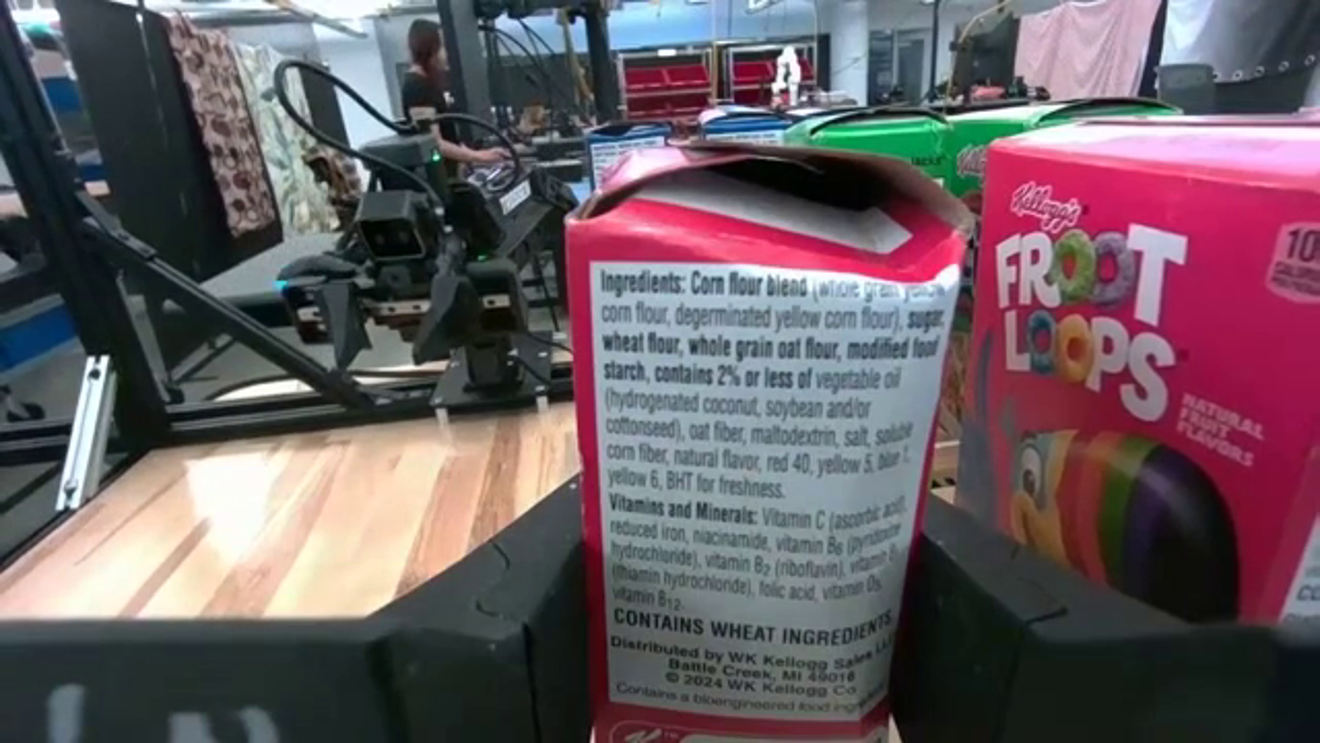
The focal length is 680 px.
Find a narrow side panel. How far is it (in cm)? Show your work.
Position in the image: (753, 519)
Endpoints: (580, 441), (931, 441)
Apparent size = 931 − 580 = 351 px
Physical size ≈ 3.7 cm
Depth = focal length × physical size ÷ apparent size = 680 × 3.7 ÷ 351 = 7.2 cm
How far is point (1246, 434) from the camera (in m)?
0.079
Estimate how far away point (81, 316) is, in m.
0.625
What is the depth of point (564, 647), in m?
0.076
